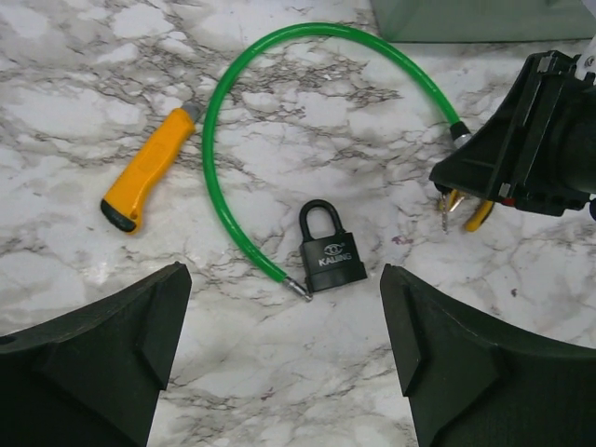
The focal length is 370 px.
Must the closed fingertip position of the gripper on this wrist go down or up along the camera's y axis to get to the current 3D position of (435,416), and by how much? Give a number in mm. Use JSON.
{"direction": "down", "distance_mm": 30}

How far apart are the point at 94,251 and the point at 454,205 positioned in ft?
1.203

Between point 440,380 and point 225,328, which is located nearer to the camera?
point 440,380

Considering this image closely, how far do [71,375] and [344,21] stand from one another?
1.501 ft

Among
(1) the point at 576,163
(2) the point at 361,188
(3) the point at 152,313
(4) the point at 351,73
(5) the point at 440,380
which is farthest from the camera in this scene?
(4) the point at 351,73

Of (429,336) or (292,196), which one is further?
(292,196)

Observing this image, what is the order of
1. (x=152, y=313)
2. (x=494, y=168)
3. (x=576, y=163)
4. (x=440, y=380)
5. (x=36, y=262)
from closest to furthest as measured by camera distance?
(x=440, y=380)
(x=152, y=313)
(x=576, y=163)
(x=494, y=168)
(x=36, y=262)

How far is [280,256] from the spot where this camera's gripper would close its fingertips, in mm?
208

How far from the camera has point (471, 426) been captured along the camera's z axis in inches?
2.94

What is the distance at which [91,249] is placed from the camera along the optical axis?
32.0 centimetres

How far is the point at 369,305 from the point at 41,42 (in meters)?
0.408

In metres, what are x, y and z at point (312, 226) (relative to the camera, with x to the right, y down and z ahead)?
(0.011, -0.001, 0.370)

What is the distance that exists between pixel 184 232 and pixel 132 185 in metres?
0.061

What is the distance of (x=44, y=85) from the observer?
339 mm

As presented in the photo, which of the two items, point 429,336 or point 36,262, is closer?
point 429,336

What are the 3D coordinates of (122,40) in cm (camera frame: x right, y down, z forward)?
(-18.0, -18.9, 36.4)

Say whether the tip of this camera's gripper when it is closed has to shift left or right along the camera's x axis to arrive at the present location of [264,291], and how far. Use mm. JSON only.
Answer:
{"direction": "left", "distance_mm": 28}

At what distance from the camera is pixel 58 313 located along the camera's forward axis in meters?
0.305

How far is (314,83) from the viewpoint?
1.321 ft

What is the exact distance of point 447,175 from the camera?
0.308m

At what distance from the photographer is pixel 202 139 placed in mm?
354

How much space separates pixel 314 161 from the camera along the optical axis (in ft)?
1.260

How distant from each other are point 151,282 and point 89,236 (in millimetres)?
246

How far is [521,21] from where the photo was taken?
0.427 metres

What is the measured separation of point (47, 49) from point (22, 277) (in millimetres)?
216

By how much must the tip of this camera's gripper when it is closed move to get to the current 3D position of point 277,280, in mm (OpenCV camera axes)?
(-16, 31, 196)

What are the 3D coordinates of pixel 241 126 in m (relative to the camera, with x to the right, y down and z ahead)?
(-0.061, -0.104, 0.374)
